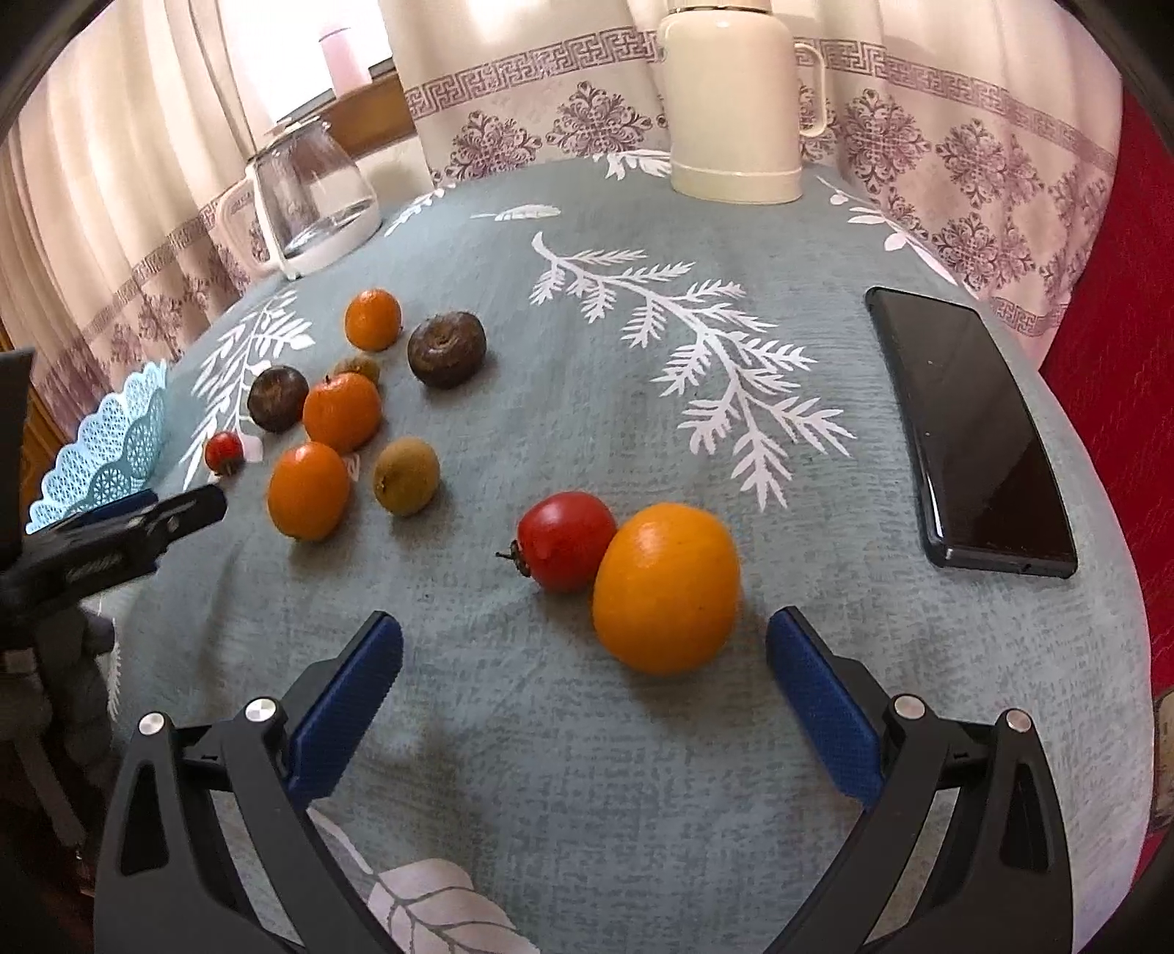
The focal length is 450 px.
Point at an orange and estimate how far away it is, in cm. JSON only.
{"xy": [666, 584], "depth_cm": 9.7}
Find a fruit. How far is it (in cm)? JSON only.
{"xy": [564, 534], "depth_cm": 12.3}
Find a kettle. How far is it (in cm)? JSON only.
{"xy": [756, 150], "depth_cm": 27.4}
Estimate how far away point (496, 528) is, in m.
0.153
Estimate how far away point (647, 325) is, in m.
0.210
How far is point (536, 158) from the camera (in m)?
0.517
